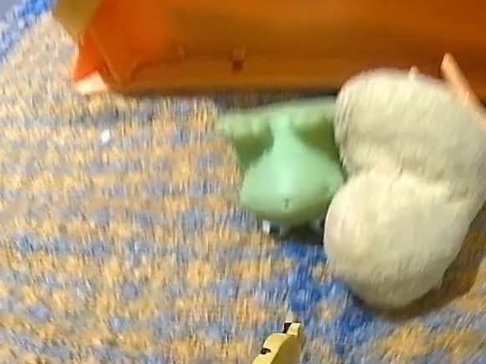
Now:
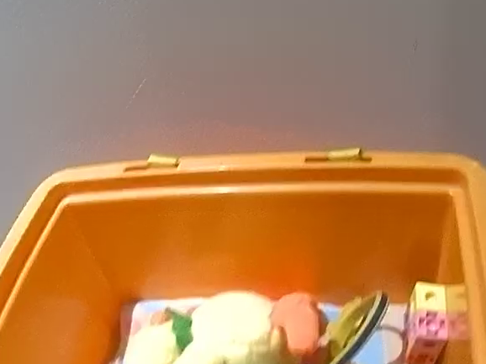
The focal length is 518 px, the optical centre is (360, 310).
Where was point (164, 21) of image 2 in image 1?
out of view
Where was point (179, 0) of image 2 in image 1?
out of view
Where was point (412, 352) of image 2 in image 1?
out of view
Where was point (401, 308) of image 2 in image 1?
out of view
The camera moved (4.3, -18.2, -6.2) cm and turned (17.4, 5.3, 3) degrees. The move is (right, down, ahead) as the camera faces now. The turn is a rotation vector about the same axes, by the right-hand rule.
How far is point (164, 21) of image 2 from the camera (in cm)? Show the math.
Same point in image 1: out of view, so can't triangulate
Depth by eye ≈ 29.2 cm
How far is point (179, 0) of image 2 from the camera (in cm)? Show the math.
Same point in image 1: out of view, so can't triangulate
Depth by eye ≈ 28.2 cm
